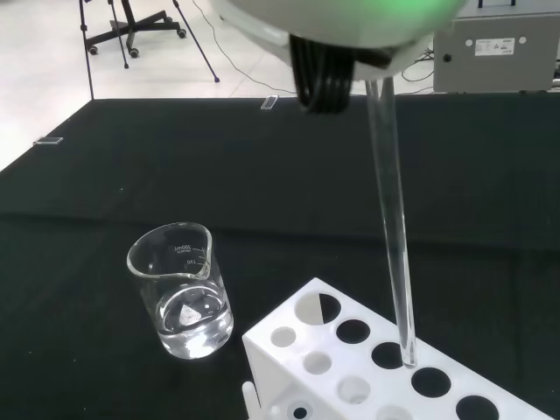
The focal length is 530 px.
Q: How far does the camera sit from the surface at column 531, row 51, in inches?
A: 79.7 in
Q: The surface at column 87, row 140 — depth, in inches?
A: 33.1 in
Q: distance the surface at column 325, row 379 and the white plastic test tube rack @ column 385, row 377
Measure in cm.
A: 3.5 cm
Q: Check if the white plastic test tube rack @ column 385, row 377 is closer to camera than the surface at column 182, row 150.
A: yes
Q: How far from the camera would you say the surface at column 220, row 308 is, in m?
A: 0.449 m
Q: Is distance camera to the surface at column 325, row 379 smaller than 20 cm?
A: no
